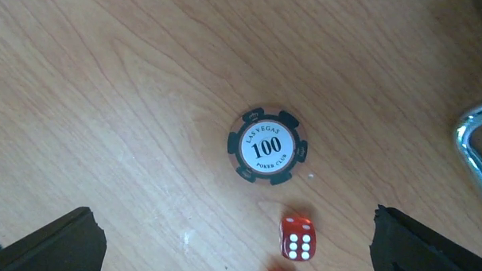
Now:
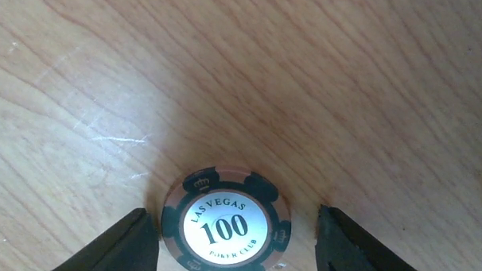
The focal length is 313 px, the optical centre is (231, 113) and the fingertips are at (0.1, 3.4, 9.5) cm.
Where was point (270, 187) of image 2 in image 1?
[294, 118]
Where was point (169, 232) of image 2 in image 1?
[232, 150]
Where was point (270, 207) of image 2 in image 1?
[294, 131]
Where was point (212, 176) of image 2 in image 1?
[260, 111]
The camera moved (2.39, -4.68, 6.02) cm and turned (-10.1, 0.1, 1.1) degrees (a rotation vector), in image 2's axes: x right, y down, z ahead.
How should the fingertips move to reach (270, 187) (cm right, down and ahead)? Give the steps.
Match in image 1: (294, 118)
Lens distortion: small
Without the rotation = (294, 118) rotated by (10.1, -0.1, -1.1) degrees = (294, 61)
Parallax in y = 61 - 187 = -126 px
Pixels from centre = 61 - 113 = -52 px
Depth = (focal length * move down - pixels from centre * move ahead) / parallax = (313 * (-4.68) - (-52) * 6.02) / (-126) = (-1464.84 - (-313.04)) / (-126) = -1151.8 / (-126) = 9.1 cm
Right of the camera = (x - centre x) * depth / focal length = (270 - 231) * 9.1 / 313 = 1.1 cm
Down from the camera = (y - centre y) * depth / focal length = (187 - 113) * 9.1 / 313 = 2.2 cm
From the fingertips = (right, down, depth) - fingertips = (1.1, 2.2, 9.1) - (0.1, 3.4, 9.5) = (1.0, -1.2, -0.4) cm
Between the fingers? maybe
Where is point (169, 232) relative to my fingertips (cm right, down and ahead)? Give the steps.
Match in image 1: (232, 150)
Lens distortion: small
Without the rotation = (232, 150) rotated by (10.1, -0.1, -1.1) degrees = (232, 95)
Parallax in y = 95 - 232 = -137 px
Pixels from centre = 95 - 113 = -18 px
Depth = (focal length * move down - pixels from centre * move ahead) / parallax = (313 * (-4.68) - (-18) * 6.02) / (-137) = (-1464.84 - (-108.36)) / (-137) = -1356.48 / (-137) = 9.9 cm
Right of the camera = (x - centre x) * depth / focal length = (169 - 231) * 9.9 / 313 = -2.0 cm
Down from the camera = (y - centre y) * depth / focal length = (232 - 113) * 9.9 / 313 = 3.8 cm
From the fingertips = (right, down, depth) - fingertips = (-2.0, 3.8, 9.9) - (0.1, 3.4, 9.5) = (-2.1, 0.4, 0.4) cm
Between the fingers? maybe
